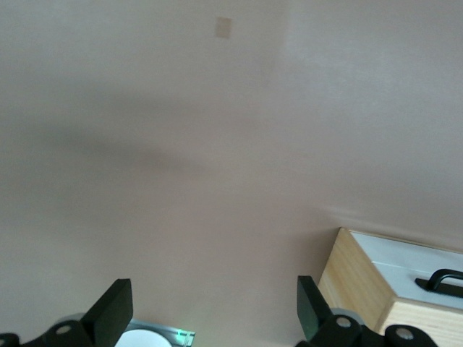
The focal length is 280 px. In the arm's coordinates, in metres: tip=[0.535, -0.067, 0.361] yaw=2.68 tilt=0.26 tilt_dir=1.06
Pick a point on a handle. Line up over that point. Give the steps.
Handle: at (439, 278)
Going straight down, the gripper lands at: (230, 143)
Gap right in the picture ≈ 0.314 m
Gap up in the picture ≈ -0.179 m
Picture right, in the arm's axes = (cos(yaw), sin(yaw)) = (cos(2.68), sin(2.68)) = (-0.895, 0.445)
Picture up, in the arm's axes = (-sin(yaw), cos(yaw)) = (-0.445, -0.895)
Move = gap right × picture right + gap up × picture up = 0.314 × (-0.895, 0.445) + (-0.179) × (-0.445, -0.895) = (-0.201, 0.300) m
New position = tip + move = (0.535, -0.067) + (-0.201, 0.300) = (0.334, 0.233) m
Length of the move = √((-0.201)² + 0.300²) = 0.361 m
Lined up before moving (within 0.02 m)? 0.361 ≥ 0.02, so no
